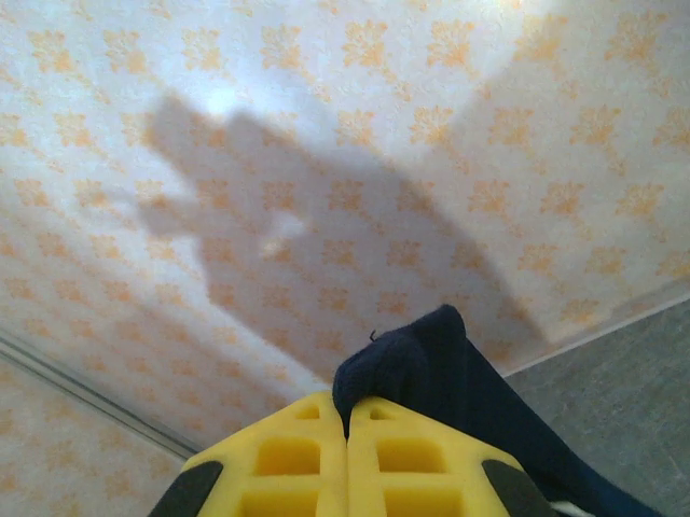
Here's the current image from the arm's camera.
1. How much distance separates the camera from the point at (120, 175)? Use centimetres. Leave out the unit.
58.8
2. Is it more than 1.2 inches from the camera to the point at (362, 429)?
Yes
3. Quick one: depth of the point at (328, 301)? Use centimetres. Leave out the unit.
68.2
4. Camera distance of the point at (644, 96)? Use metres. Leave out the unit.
0.463
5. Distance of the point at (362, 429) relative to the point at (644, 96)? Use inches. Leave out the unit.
21.6
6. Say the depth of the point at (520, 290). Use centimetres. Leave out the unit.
62.8
